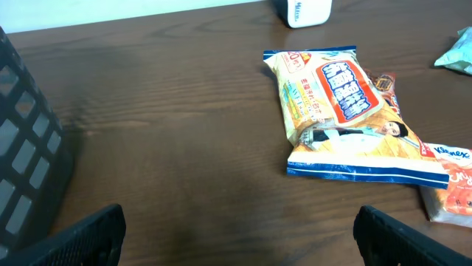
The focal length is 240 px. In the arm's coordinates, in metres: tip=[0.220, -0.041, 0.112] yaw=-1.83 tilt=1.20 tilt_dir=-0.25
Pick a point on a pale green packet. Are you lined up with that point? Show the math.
Pale green packet: pixel (456, 59)
Where the gripper would land if lowered straight down: below the image
Gap right in the image ~ 0.308 m
Gap up in the image ~ 0.268 m
Image right, in the arm's axes = (cos(yaw), sin(yaw)) = (cos(-1.83), sin(-1.83)) = (-0.256, -0.967)
Image up, in the arm's axes = (-sin(yaw), cos(yaw)) = (0.967, -0.256)
Move = gap right * image right + gap up * image up = 0.308 * (-0.256, -0.967) + 0.268 * (0.967, -0.256) = (0.180, -0.366) m
Goal = tip + move = (0.220, -0.041) + (0.180, -0.366) = (0.400, -0.407) m
Length of the move = sqrt(0.180**2 + (-0.366)**2) = 0.408 m
Lined up (within 0.02 m)? 0.408 >= 0.02, so no
